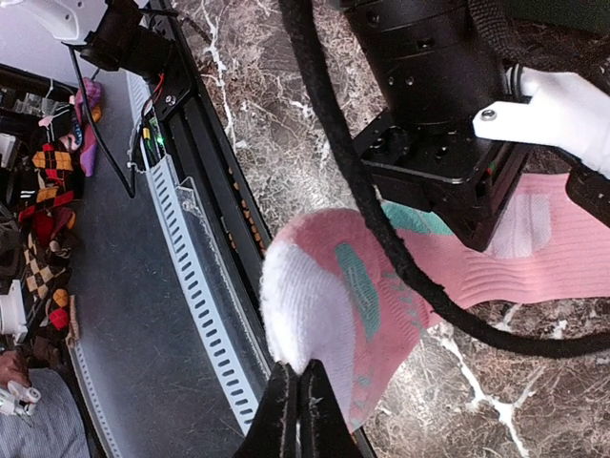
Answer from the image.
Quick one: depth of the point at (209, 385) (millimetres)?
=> 310 mm
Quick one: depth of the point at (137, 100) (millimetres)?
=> 420 mm
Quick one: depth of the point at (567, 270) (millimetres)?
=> 168 mm
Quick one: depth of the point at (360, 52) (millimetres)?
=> 256 mm
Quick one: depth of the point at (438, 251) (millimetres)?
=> 212 mm
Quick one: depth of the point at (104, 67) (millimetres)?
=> 318 mm
